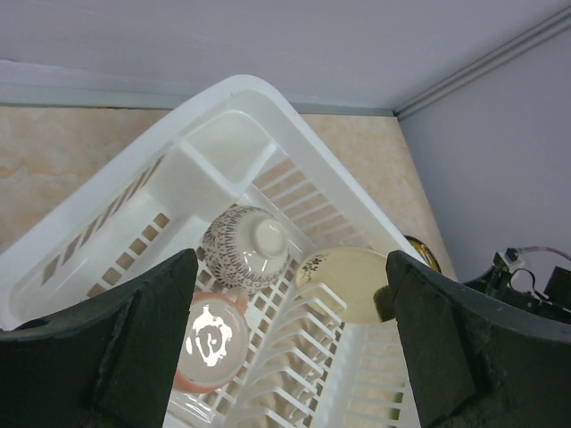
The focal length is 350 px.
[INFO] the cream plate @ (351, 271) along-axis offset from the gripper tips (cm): 15.0
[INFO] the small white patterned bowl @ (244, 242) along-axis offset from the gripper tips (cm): 14.9
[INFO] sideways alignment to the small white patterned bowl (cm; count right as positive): -5.4
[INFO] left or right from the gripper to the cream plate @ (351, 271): right
